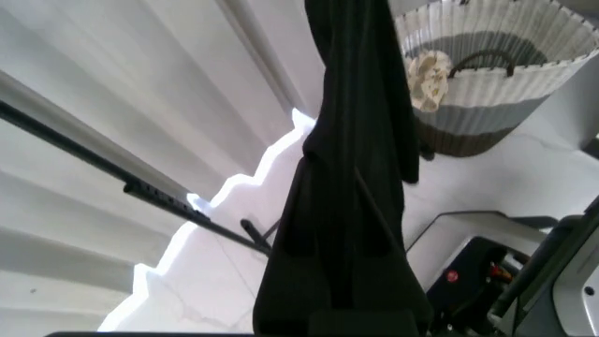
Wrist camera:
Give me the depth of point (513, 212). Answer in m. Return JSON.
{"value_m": 1.02}
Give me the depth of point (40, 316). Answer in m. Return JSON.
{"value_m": 1.18}
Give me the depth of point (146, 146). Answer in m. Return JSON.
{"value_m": 1.08}
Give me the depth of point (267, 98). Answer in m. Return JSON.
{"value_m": 1.26}
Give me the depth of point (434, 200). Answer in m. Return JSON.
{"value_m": 1.11}
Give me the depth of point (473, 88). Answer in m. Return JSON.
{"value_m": 0.82}
